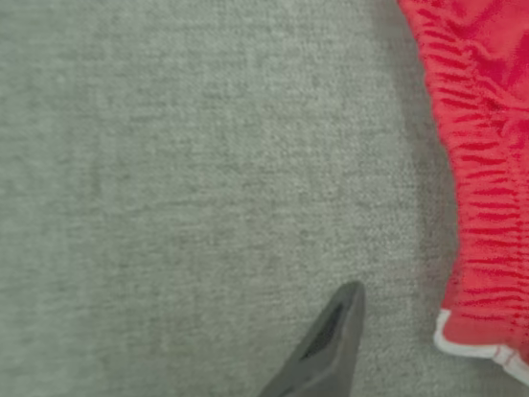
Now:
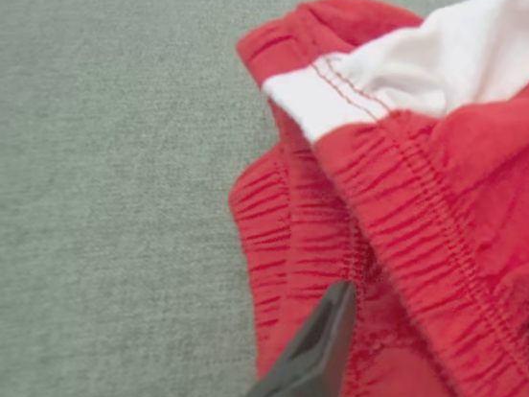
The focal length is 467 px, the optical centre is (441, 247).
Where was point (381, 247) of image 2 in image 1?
moved
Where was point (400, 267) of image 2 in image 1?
moved
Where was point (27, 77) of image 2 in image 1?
out of view
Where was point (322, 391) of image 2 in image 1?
on the gripper
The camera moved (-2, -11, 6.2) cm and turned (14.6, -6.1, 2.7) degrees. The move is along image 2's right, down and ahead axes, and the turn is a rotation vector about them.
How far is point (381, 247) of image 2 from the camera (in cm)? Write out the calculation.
In image 1: it moved, so can't triangulate
Estimated depth ≈ 9.0 cm
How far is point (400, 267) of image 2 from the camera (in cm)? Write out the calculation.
In image 1: it moved, so can't triangulate
Estimated depth ≈ 9.0 cm
